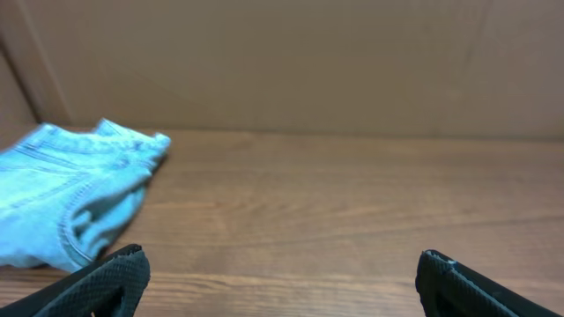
Q: Right or left: which way to slide the gripper toward the blue cloth at (75, 175)?
A: left
Q: What's the camera depth reading for the blue cloth at (75, 175) in cm?
A: 38.6 centimeters
